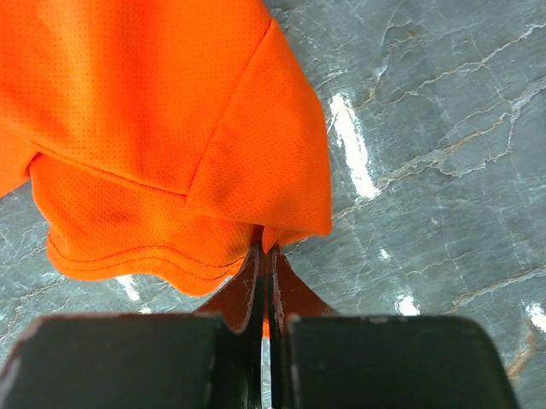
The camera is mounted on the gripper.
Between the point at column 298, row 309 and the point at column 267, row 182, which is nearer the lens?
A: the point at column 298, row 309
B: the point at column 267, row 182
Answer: A
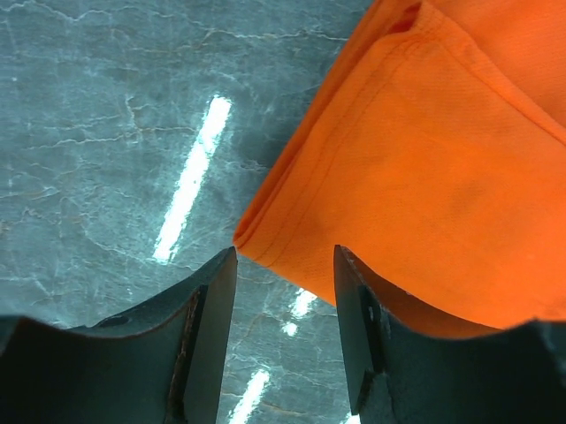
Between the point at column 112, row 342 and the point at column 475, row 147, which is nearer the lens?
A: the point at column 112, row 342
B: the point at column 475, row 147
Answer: A
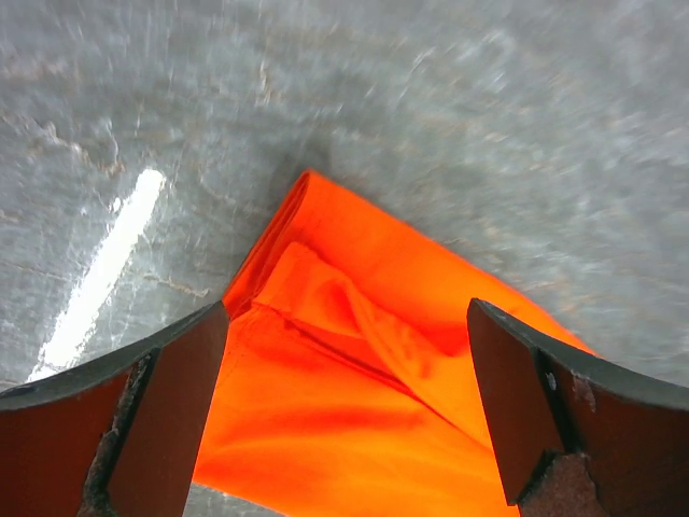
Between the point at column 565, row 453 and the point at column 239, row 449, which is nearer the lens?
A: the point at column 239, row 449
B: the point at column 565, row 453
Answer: B
